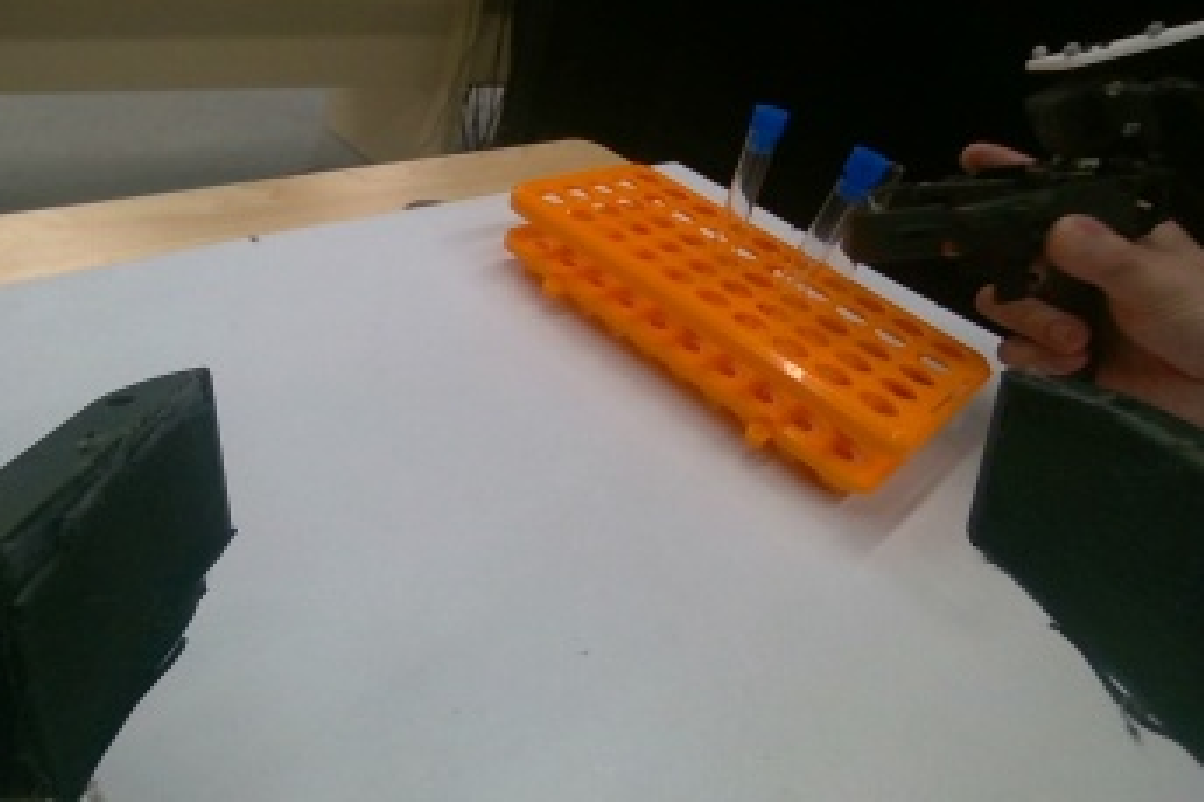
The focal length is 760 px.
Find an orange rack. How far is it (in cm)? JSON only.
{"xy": [841, 376], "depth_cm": 33.9}
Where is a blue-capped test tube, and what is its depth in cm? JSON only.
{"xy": [768, 120], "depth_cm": 36.5}
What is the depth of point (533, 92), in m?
1.47
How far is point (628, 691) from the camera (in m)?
0.24
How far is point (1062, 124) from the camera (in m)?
0.34
